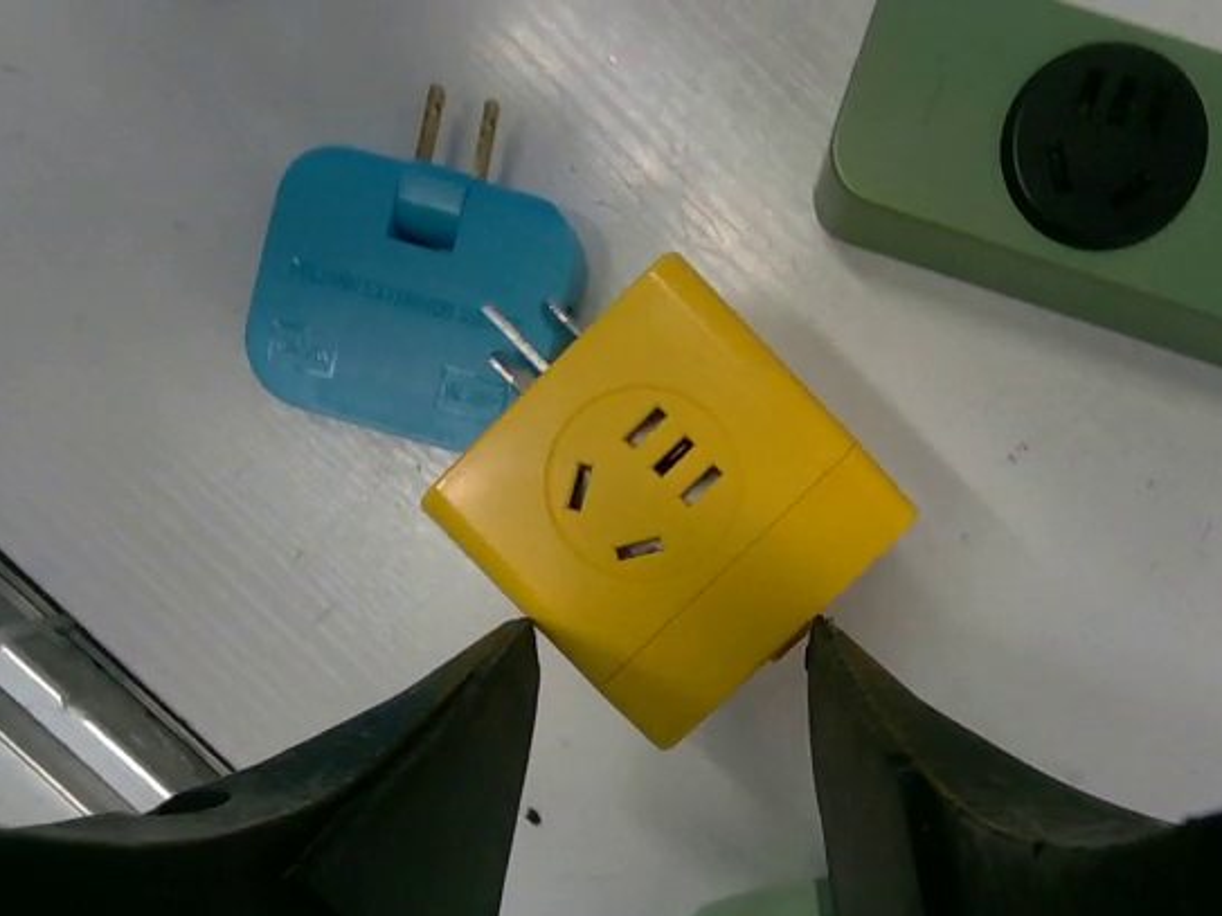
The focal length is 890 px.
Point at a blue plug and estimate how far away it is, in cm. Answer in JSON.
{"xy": [390, 253], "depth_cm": 18.2}
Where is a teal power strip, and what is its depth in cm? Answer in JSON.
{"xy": [1184, 196], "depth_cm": 15.9}
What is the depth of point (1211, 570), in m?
0.195
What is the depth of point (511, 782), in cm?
13.1
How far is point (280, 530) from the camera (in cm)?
20.5
